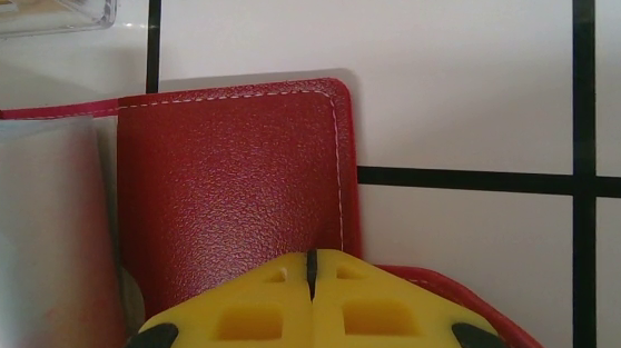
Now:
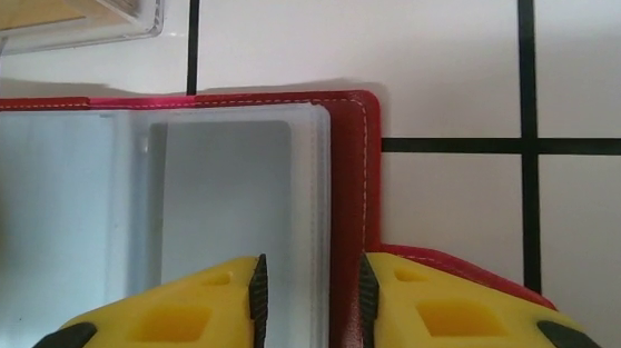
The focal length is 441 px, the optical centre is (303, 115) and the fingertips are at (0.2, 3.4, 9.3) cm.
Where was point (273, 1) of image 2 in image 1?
out of view
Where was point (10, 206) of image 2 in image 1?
out of view
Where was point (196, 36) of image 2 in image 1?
[157, 28]
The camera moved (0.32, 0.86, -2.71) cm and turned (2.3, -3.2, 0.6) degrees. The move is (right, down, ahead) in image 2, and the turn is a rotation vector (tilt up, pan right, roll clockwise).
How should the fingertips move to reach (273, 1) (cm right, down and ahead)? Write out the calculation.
Same point in image 1: out of view, so can't triangulate
Depth by eye: about 13.6 cm
Right of the camera = (x - centre x) * depth / focal length = (273 - 303) * 13.6 / 441 = -0.9 cm
Down from the camera = (y - centre y) * depth / focal length = (1 - 115) * 13.6 / 441 = -3.5 cm
Offset = (right, down, depth) - fingertips = (-0.9, -3.5, 13.6) - (0.2, 3.4, 9.3) = (-1.1, -6.9, 4.3) cm
Between the fingers? no
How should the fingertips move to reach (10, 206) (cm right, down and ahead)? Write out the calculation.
Same point in image 1: out of view, so can't triangulate
Depth by eye: about 15.5 cm
Right of the camera = (x - centre x) * depth / focal length = (10 - 303) * 15.5 / 441 = -10.3 cm
Down from the camera = (y - centre y) * depth / focal length = (206 - 115) * 15.5 / 441 = 3.2 cm
Offset = (right, down, depth) - fingertips = (-10.3, 3.2, 15.5) - (0.2, 3.4, 9.3) = (-10.5, -0.2, 6.2) cm
Between the fingers? no
